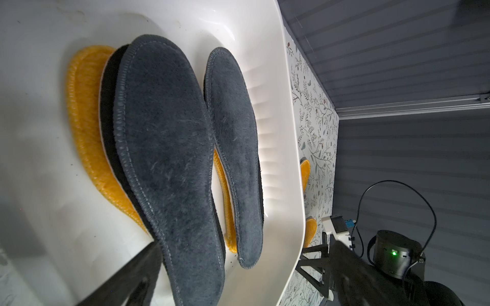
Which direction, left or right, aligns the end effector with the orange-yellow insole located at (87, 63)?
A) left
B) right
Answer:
A) left
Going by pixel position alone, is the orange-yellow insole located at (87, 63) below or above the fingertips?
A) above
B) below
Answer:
A) above
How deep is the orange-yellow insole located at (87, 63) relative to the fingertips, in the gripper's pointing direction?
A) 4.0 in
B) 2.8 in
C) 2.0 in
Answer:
B) 2.8 in
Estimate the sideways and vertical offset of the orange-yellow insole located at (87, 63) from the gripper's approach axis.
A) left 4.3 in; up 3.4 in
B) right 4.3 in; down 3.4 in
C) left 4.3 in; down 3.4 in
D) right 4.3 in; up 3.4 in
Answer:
A) left 4.3 in; up 3.4 in
